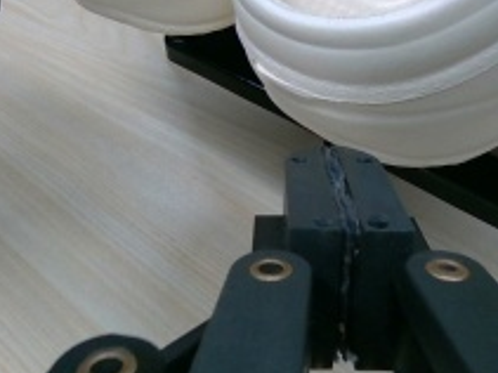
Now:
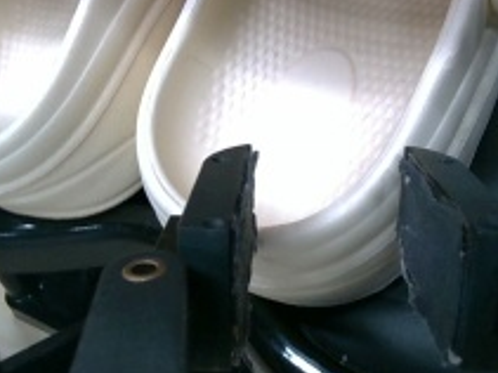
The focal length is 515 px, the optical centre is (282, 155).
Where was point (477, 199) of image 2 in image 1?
on the gripper
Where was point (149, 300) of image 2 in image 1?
on the gripper
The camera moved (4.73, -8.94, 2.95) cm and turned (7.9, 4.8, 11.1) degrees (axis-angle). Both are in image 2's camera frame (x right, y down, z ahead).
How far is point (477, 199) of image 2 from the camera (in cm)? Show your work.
Match in image 1: it moves with the camera, so can't triangulate
Estimated depth ≈ 7.8 cm
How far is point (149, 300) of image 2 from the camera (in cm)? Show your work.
Match in image 1: it moves with the camera, so can't triangulate
Estimated depth ≈ 6.4 cm
